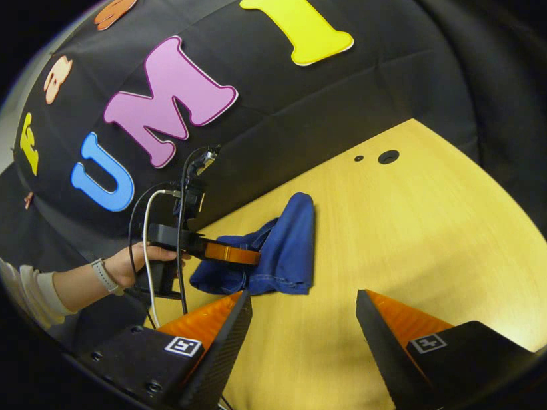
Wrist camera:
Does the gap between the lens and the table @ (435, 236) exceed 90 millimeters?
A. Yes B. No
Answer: A
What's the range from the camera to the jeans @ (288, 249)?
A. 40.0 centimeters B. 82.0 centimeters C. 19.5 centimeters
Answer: A
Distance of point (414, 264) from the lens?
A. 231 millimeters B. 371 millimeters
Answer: A
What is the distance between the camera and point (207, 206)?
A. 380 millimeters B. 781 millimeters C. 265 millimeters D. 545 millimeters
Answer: B
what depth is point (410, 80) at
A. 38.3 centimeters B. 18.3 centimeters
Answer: A
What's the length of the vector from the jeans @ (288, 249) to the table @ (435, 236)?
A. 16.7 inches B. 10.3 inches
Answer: B
